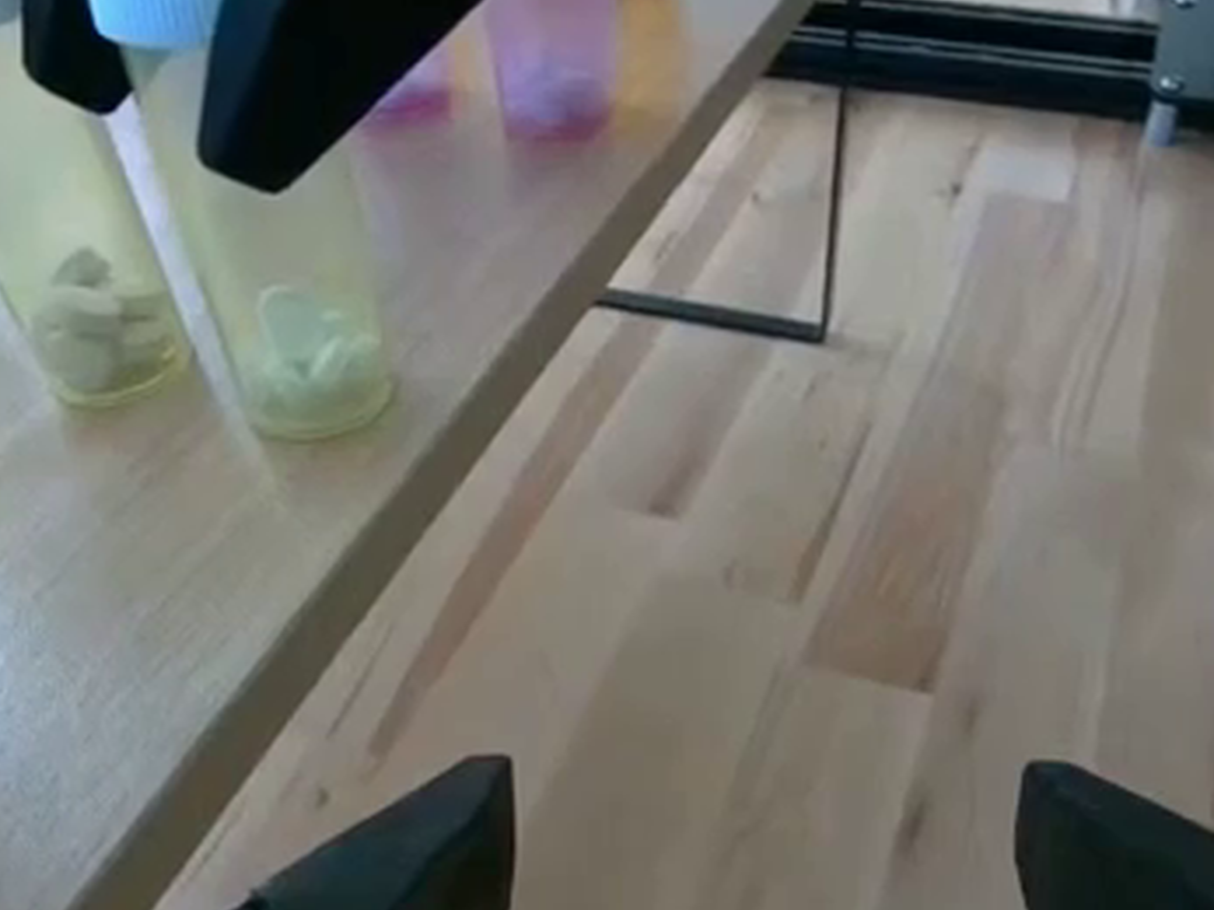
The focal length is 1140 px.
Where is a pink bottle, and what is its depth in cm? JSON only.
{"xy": [544, 89], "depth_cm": 22.8}
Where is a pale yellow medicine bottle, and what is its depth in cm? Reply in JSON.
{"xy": [278, 246], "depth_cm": 15.8}
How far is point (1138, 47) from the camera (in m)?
0.571
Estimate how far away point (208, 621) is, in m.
0.145
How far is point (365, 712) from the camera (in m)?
0.320
